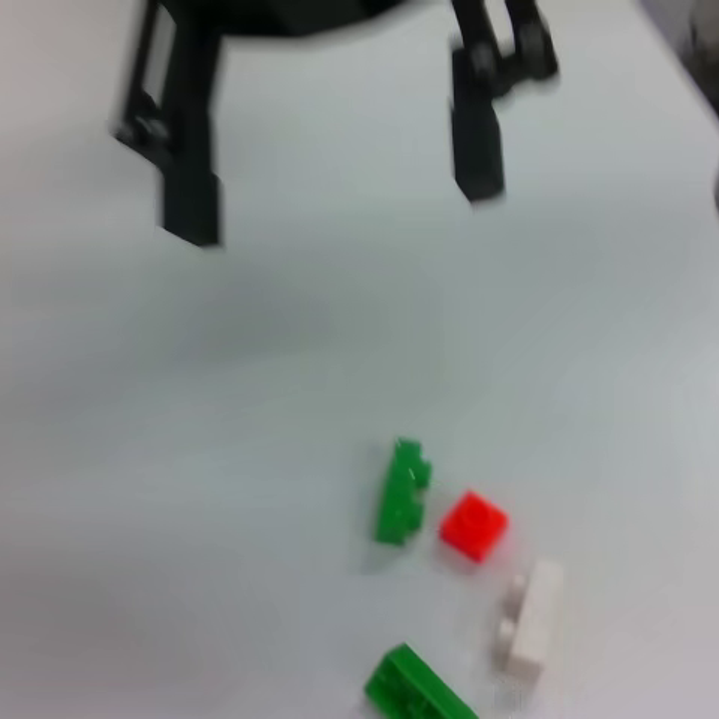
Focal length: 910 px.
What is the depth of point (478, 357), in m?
0.330
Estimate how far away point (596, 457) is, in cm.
30.2
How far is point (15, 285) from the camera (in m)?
0.365
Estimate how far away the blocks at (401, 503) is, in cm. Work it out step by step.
Physical size ~ 3.4 cm
Edge pixels: (393, 546), (415, 440)
Apparent size = sqrt((415 - 393)**2 + (546 - 440)**2) = 108 px
Depth = focal length * physical size / apparent size = 910 * 3.4 / 108 = 28.6 cm
